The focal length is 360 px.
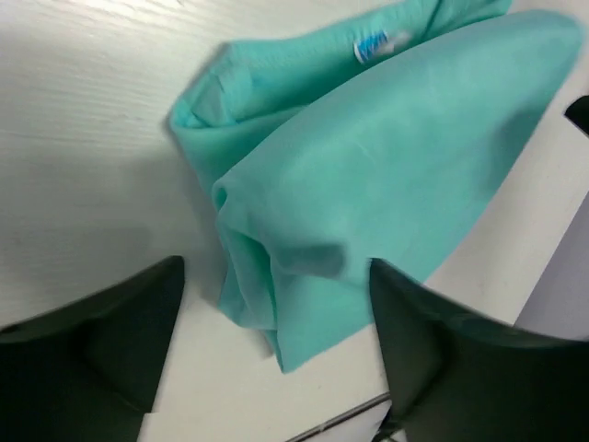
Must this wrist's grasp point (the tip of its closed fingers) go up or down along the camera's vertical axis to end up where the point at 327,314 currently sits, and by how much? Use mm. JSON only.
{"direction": "down", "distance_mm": 39}

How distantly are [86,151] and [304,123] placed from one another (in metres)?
0.094

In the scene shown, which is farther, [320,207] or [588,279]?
[588,279]

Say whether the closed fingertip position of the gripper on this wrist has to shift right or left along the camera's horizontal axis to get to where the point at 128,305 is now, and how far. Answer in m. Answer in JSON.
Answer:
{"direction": "left", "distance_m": 0.037}

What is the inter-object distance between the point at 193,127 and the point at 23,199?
0.253 ft

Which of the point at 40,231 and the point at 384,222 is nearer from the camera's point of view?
the point at 40,231

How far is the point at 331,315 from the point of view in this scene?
0.229 m

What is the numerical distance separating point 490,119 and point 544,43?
4.4 centimetres

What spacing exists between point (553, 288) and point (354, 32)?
67.7cm

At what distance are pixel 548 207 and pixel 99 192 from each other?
56.3 cm

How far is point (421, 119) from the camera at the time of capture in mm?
162

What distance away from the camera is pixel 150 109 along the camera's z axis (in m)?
0.160

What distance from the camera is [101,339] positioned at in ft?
0.274

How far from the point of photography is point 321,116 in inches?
5.63

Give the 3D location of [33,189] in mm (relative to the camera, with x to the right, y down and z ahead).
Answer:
(-106, -15, 149)

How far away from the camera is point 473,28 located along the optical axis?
0.177 m

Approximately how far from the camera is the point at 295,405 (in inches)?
13.77

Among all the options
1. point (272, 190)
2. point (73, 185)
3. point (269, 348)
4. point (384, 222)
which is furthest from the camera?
point (269, 348)

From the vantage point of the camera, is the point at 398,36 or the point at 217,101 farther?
the point at 398,36

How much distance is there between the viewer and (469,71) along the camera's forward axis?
16.6 centimetres

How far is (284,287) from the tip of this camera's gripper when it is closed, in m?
0.035

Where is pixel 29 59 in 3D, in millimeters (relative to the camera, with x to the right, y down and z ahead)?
(-94, -60, 130)

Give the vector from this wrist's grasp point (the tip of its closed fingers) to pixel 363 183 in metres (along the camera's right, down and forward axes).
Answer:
(0.039, -0.035, 0.010)

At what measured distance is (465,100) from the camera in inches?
6.71

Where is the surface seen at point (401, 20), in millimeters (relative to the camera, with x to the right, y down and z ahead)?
(66, -118, 207)

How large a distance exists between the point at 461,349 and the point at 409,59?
0.138 m

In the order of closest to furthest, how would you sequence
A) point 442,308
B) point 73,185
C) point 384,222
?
point 442,308, point 73,185, point 384,222
